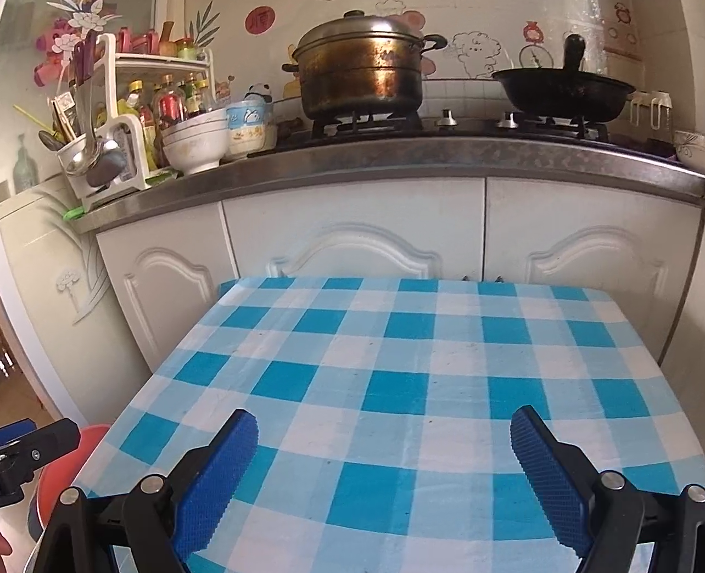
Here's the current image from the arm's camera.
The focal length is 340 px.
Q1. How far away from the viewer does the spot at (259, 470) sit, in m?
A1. It's 0.233 meters away.

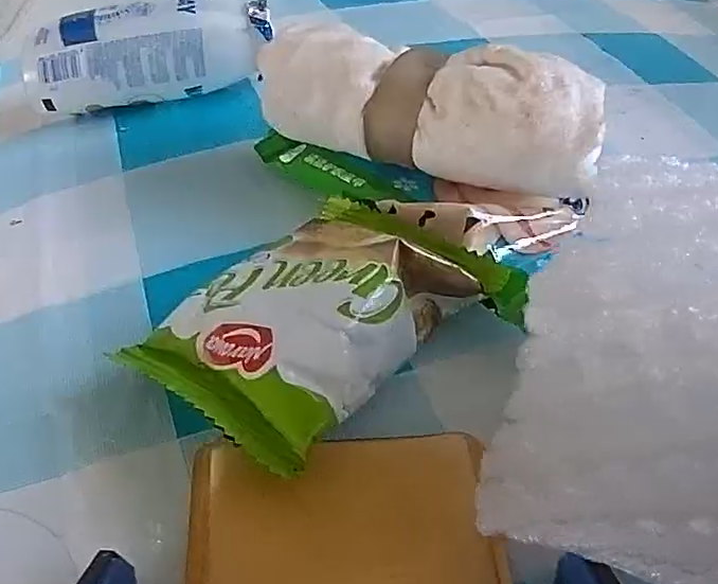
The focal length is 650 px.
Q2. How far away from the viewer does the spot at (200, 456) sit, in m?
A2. It's 0.131 meters away.

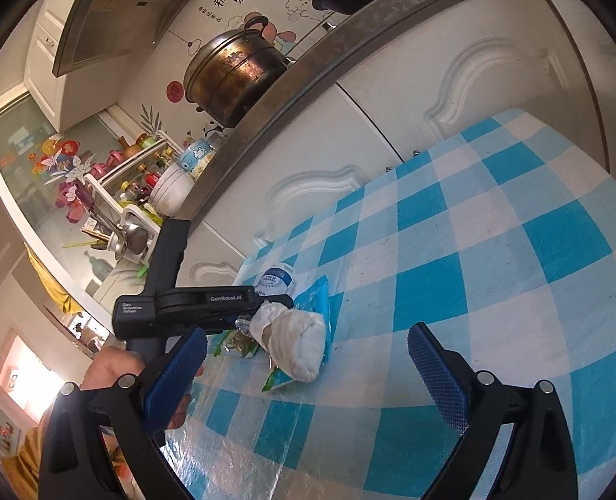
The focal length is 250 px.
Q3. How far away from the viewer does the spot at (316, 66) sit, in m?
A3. It's 0.262 meters away.

